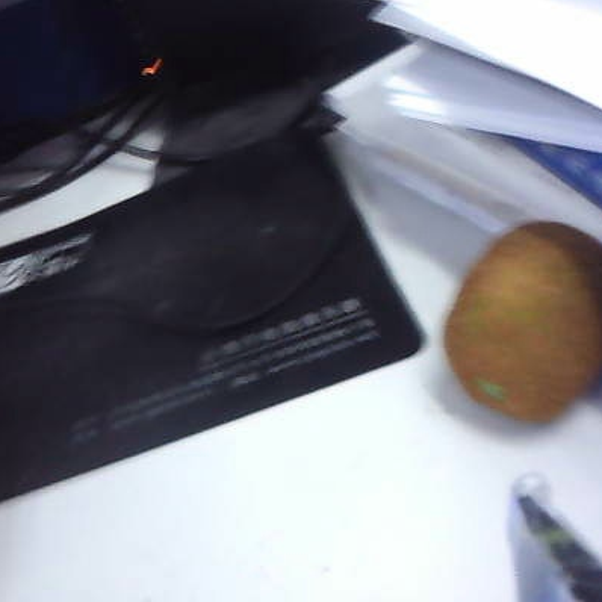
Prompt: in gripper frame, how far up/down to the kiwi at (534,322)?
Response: 6.1cm down

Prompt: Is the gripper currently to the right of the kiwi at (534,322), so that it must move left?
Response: No

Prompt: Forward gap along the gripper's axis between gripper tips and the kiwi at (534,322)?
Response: 11.8cm

